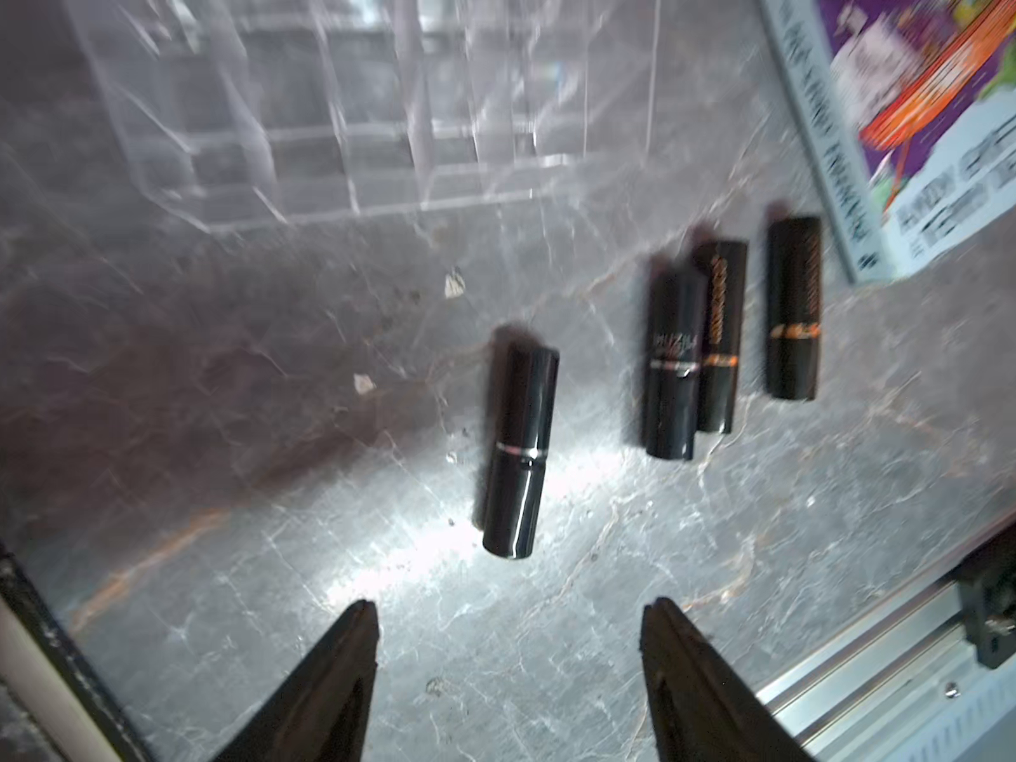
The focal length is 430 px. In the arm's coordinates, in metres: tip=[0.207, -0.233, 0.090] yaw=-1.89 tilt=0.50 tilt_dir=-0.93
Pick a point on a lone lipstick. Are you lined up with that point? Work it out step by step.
Lone lipstick: pixel (518, 456)
Going straight down, the gripper lands at: (449, 500)
Gap right in the image ≈ 0.022 m
Gap up in the image ≈ 0.019 m
Image right, in the arm's axes = (cos(yaw), sin(yaw)) = (cos(-1.89), sin(-1.89)) = (-0.314, -0.949)
Image up, in the arm's axes = (-sin(yaw), cos(yaw)) = (0.949, -0.314)
Move = gap right × image right + gap up × image up = 0.022 × (-0.314, -0.949) + 0.019 × (0.949, -0.314) = (0.011, -0.027) m
Target = tip + move = (0.207, -0.233) + (0.011, -0.027) = (0.218, -0.260) m
Distance to move = √(0.011² + (-0.027)²) = 0.029 m
Lined up (within 0.02 m)? 0.029 ≥ 0.02, so no
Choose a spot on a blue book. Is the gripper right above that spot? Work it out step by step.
Blue book: pixel (962, 131)
Going straight down, the gripper lands at: (449, 500)
Gap right in the image ≈ 0.238 m
Gap up in the image ≈ 0.151 m
Image right, in the arm's axes = (cos(yaw), sin(yaw)) = (cos(-1.89), sin(-1.89)) = (-0.314, -0.949)
Image up, in the arm's axes = (-sin(yaw), cos(yaw)) = (0.949, -0.314)
Move = gap right × image right + gap up × image up = 0.238 × (-0.314, -0.949) + 0.151 × (0.949, -0.314) = (0.069, -0.273) m
Target = tip + move = (0.207, -0.233) + (0.069, -0.273) = (0.276, -0.506) m
Distance to move = √(0.069² + (-0.273)²) = 0.282 m
Lined up (within 0.02 m)? 0.282 ≥ 0.02, so no
